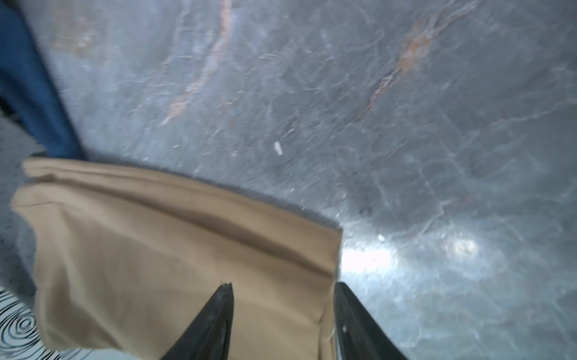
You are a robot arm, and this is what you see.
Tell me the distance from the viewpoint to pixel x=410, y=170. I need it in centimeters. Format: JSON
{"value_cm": 10.8}

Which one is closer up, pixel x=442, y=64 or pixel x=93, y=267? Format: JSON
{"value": "pixel x=442, y=64"}

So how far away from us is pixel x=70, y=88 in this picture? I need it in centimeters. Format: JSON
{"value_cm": 22.7}

